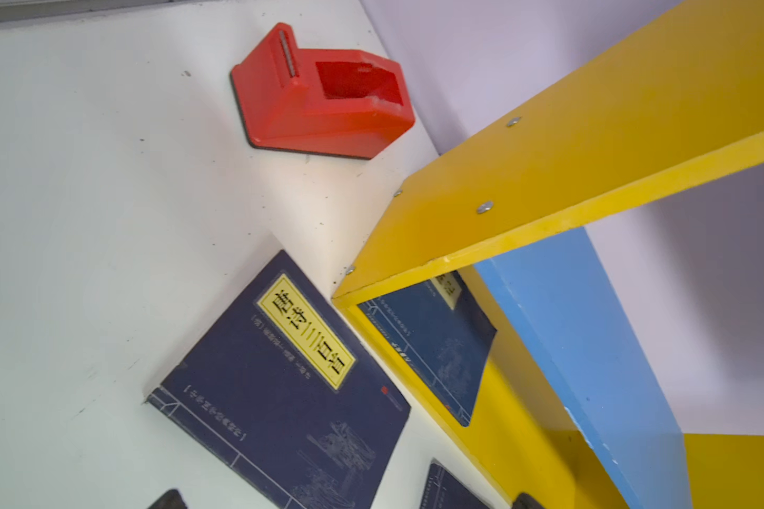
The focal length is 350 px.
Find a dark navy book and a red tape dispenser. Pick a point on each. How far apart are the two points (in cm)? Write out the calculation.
Dark navy book: at (276, 391), depth: about 26.3 cm
Red tape dispenser: at (318, 99), depth: about 27.7 cm
Gap in the image plane: about 21.3 cm
Depth gap = 27.7 - 26.3 = 1.4 cm
Distance = sqrt(gap in the image plane^2 + depth gap^2) = sqrt(21.3^2 + 1.4^2) = 21.3 cm
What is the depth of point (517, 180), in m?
0.24
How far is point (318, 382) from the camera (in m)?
0.29
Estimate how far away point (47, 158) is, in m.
0.20
